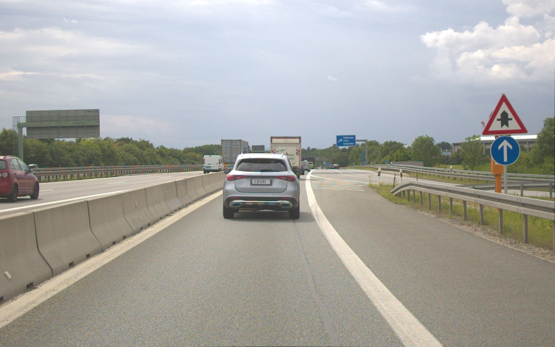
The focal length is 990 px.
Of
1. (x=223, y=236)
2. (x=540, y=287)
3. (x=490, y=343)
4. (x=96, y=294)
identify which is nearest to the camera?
(x=490, y=343)

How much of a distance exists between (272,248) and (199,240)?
219 centimetres

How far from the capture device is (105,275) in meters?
12.5

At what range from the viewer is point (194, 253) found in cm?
1548

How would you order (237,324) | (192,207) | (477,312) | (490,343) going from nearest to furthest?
(490,343)
(237,324)
(477,312)
(192,207)

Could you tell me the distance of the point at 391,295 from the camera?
10867mm

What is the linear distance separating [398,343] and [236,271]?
514 centimetres

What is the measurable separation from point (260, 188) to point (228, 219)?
4.42 feet

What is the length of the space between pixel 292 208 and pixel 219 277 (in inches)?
420

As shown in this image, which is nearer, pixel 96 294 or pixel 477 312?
pixel 477 312

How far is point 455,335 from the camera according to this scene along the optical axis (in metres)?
8.44

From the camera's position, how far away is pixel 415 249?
16.3 meters

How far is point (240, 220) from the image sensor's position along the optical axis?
2332 cm

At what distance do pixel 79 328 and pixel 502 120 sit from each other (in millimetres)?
17924

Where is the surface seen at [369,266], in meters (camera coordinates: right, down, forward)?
(1.31, 1.34, 13.85)

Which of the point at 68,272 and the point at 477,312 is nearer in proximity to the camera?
the point at 477,312

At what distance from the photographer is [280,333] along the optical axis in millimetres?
8500

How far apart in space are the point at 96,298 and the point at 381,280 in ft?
11.9

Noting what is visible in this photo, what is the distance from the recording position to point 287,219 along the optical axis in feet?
78.1

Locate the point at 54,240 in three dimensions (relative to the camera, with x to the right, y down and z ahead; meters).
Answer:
(-2.90, 0.92, 12.95)

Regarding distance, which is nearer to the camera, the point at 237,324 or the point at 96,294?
the point at 237,324

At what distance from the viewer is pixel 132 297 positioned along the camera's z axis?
10664 mm

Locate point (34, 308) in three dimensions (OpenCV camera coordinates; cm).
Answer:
(-240, 137, 989)
